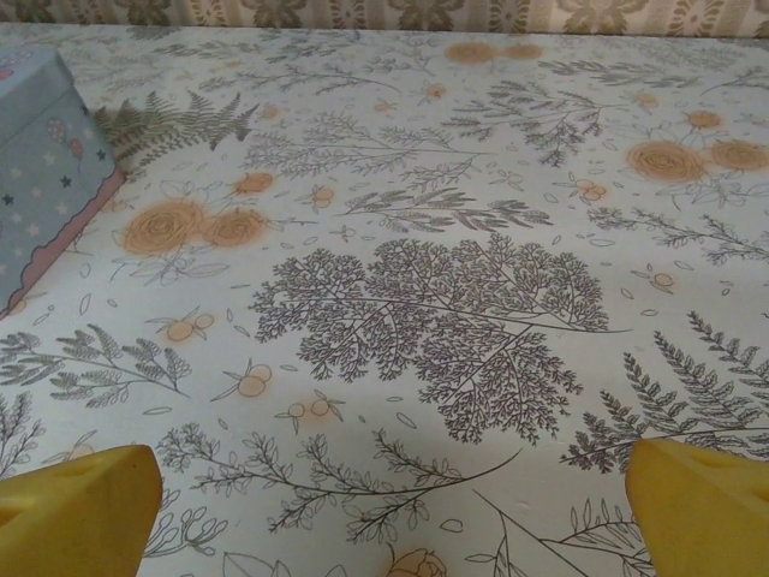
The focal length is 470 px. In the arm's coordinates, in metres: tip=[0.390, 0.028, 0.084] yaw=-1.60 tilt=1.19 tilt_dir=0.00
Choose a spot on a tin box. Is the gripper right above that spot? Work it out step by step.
Tin box: at (41, 156)
Spot straight below the gripper: (408, 556)
Error right in the picture ~ -0.172 m
Error up in the picture ~ 0.167 m
Picture right, in the arm's axes = (cos(yaw), sin(yaw)) = (cos(-1.60), sin(-1.60)) = (-0.029, -1.000)
Picture up, in the arm's axes = (-sin(yaw), cos(yaw)) = (1.000, -0.029)
Move = error right * picture right + error up * picture up = -0.172 * (-0.029, -1.000) + 0.167 * (1.000, -0.029) = (0.172, 0.167) m
New position = tip + move = (0.390, 0.028) + (0.172, 0.167) = (0.562, 0.195) m
Distance to move = sqrt(0.172**2 + 0.167**2) = 0.240 m
Lined up (within 0.02 m)? 0.240 >= 0.02, so no
